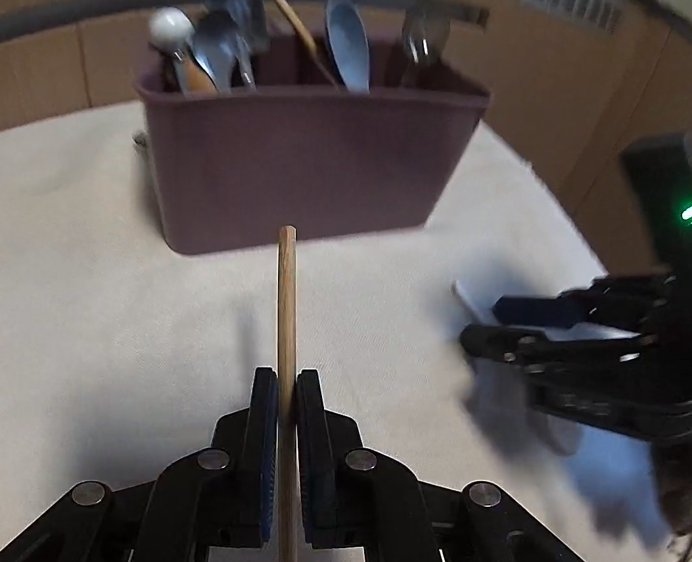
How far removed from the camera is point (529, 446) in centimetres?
19.4

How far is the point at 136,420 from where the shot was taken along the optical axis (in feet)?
0.516

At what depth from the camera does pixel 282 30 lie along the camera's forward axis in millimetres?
202

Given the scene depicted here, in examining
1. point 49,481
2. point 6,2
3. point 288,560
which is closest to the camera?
point 288,560

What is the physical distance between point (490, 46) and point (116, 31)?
1.407 ft

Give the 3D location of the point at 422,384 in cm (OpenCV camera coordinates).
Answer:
(4.1, 5.3, 20.5)

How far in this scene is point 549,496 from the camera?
0.177 metres

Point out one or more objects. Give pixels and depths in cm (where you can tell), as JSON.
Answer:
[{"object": "wooden chopstick", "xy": [286, 302]}, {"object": "maroon utensil caddy", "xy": [309, 157], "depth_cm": 19.2}, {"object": "white cloth", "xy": [52, 321], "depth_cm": 17.2}]

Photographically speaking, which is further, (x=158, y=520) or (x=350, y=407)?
(x=350, y=407)

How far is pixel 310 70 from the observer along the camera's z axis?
8.42 inches

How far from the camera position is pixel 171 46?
162 mm

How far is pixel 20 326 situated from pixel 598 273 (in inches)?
16.04

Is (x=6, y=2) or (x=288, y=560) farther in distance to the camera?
(x=6, y=2)

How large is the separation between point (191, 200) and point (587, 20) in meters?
0.639

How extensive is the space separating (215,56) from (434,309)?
188 millimetres

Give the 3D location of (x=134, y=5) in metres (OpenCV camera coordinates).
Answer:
(-0.171, -0.238, 0.251)

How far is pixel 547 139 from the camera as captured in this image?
63.6 centimetres

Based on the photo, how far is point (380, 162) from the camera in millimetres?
211
